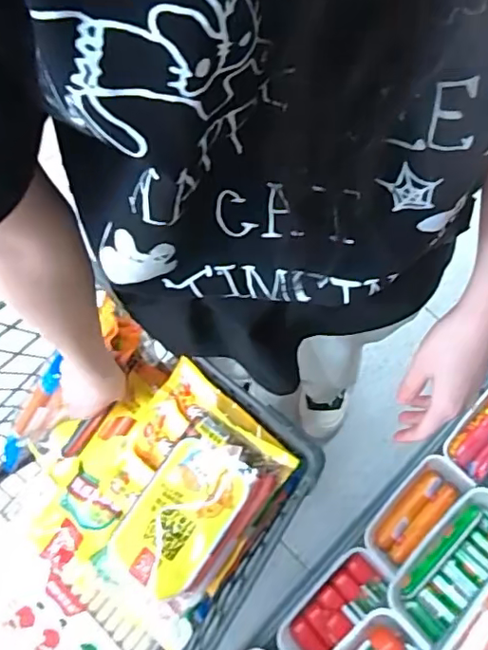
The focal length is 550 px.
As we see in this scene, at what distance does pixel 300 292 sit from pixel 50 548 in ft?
1.659

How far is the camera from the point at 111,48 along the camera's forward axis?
0.172 meters

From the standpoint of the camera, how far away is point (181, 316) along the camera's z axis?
43.4cm

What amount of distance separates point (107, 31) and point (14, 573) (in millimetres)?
733

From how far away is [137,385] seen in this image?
67.2 cm

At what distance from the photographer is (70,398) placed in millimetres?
606

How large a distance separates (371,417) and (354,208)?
1.027 metres

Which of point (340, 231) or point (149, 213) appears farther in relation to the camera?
point (340, 231)

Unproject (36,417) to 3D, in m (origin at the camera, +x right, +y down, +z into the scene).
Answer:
(-0.250, 0.111, 0.719)

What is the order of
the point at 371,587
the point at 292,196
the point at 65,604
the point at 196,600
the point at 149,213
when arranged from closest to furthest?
the point at 149,213, the point at 292,196, the point at 196,600, the point at 65,604, the point at 371,587

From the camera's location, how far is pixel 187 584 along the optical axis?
544 mm

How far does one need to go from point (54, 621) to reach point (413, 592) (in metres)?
0.458

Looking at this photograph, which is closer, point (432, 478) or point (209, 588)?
point (209, 588)

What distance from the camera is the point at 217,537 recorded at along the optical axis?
54.5 centimetres

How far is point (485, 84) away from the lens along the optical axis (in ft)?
0.668

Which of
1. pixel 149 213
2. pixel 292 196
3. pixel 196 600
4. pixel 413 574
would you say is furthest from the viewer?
pixel 413 574

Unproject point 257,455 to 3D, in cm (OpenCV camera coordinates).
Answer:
(1.6, 12.9, 56.9)

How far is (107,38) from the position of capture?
0.555 ft

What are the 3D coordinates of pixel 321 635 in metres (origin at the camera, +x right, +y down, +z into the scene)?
(0.138, 0.534, 0.998)

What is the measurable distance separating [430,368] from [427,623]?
51.9 centimetres

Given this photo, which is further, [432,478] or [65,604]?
[432,478]

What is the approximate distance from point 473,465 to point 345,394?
0.983ft

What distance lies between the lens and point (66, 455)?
0.685 metres
